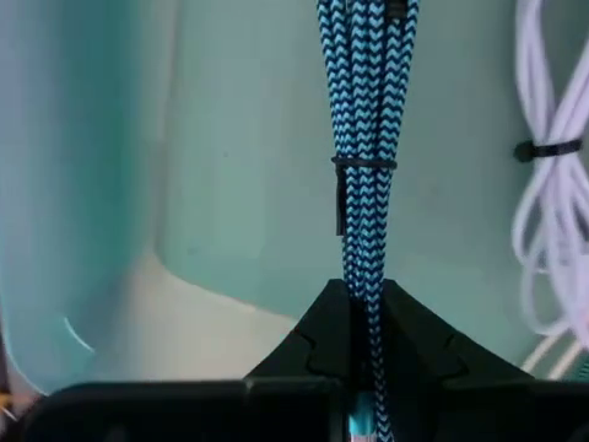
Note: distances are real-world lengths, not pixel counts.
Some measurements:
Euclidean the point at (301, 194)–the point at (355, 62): 8.6 centimeters.
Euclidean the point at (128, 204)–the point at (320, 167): 8.9 centimeters.
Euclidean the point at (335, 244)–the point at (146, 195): 8.5 centimeters.
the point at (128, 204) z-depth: 18.0 centimeters.
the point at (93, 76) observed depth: 15.7 centimeters.
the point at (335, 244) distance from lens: 16.3 centimeters.
